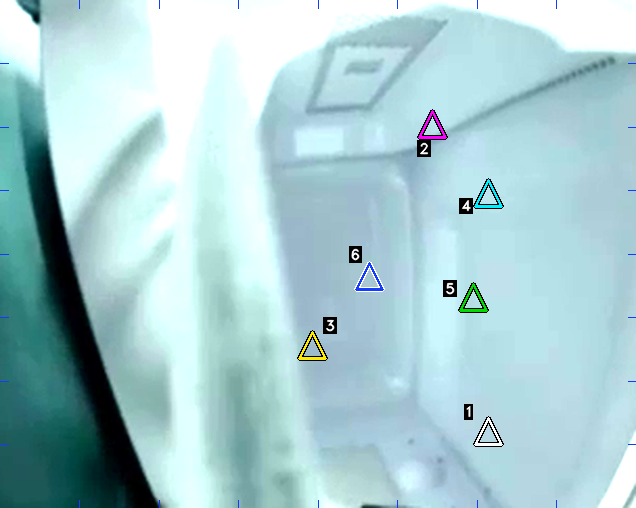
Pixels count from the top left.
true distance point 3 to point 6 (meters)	0.101
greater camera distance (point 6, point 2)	point 6
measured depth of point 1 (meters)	0.220
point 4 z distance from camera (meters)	0.235
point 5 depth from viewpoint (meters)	0.260
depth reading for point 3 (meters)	0.357
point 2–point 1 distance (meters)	0.246
